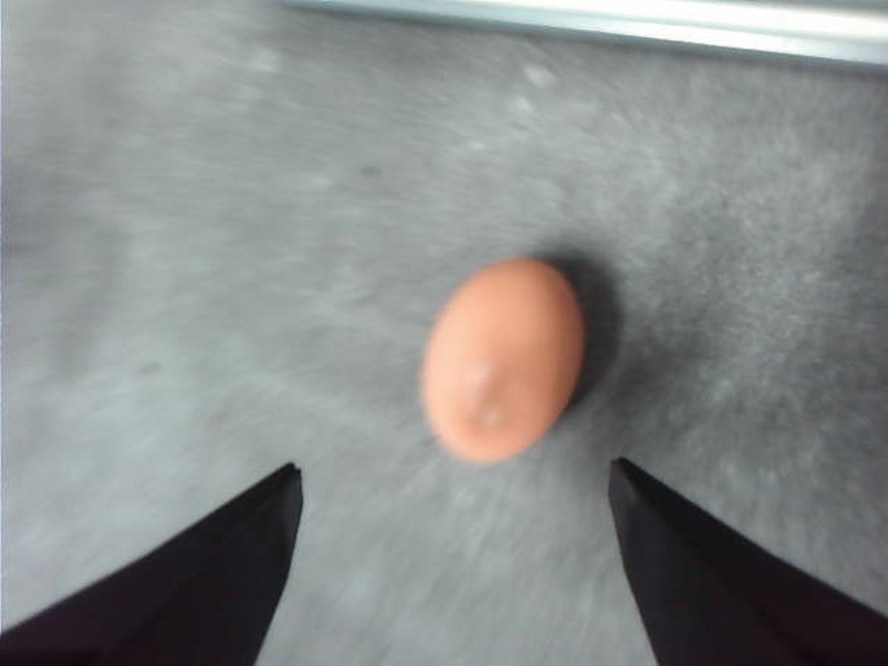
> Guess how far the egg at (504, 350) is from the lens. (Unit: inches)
~6.7 inches
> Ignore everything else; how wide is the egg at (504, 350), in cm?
~4.4 centimetres
